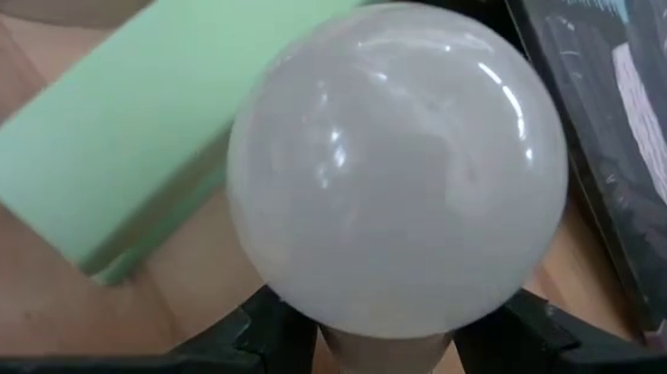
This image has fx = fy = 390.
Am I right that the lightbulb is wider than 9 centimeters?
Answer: No
